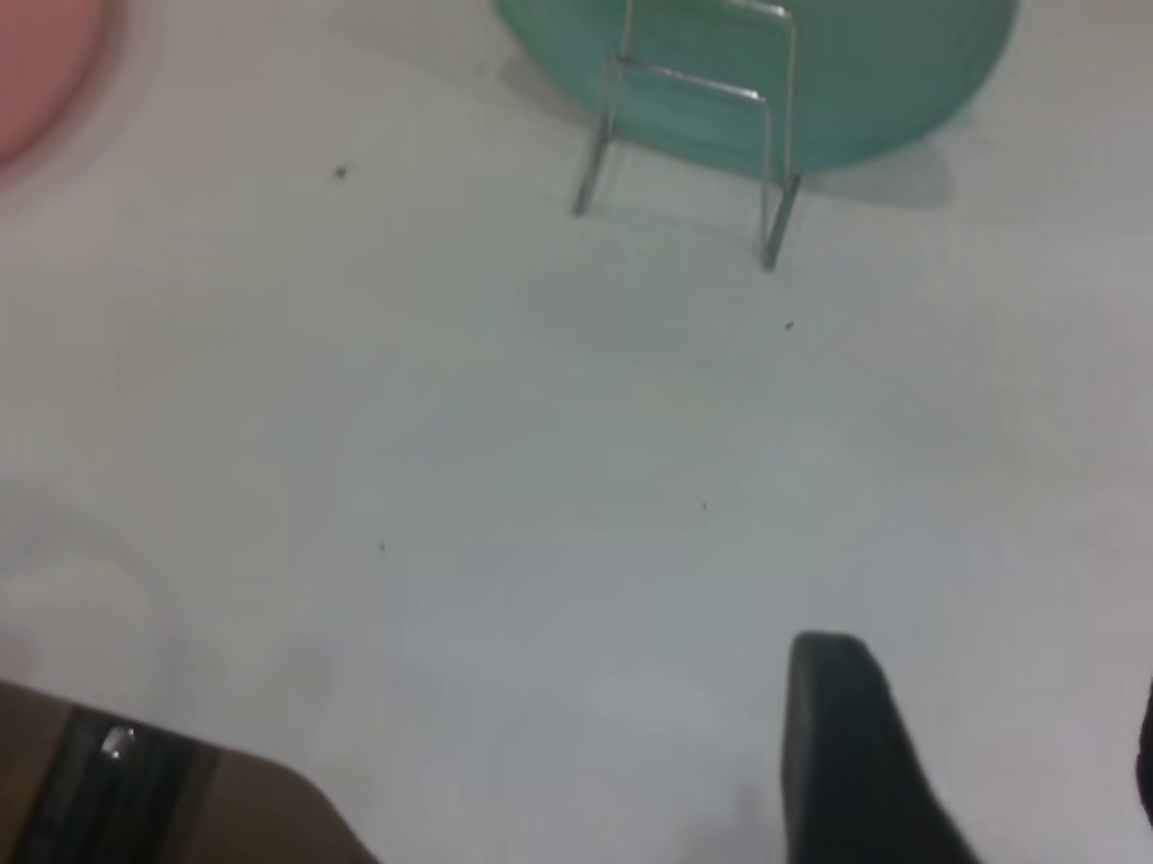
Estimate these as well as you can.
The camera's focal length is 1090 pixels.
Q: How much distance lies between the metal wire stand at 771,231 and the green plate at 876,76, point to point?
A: 0.074m
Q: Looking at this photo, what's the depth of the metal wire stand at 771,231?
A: 0.468m
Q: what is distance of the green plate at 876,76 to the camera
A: 0.426m
